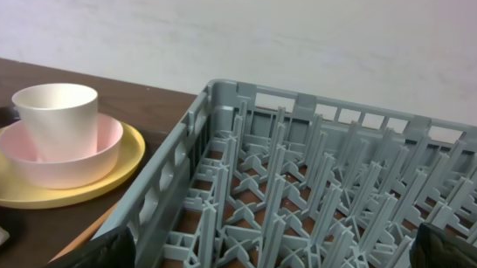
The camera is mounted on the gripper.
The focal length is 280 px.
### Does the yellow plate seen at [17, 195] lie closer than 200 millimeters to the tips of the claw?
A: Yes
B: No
B

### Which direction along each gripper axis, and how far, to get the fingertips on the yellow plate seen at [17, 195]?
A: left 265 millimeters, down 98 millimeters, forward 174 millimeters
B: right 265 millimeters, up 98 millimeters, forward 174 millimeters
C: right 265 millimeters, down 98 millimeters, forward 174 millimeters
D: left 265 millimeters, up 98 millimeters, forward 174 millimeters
A

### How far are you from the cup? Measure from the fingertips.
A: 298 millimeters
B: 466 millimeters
A

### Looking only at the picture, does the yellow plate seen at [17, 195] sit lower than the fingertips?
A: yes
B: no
B

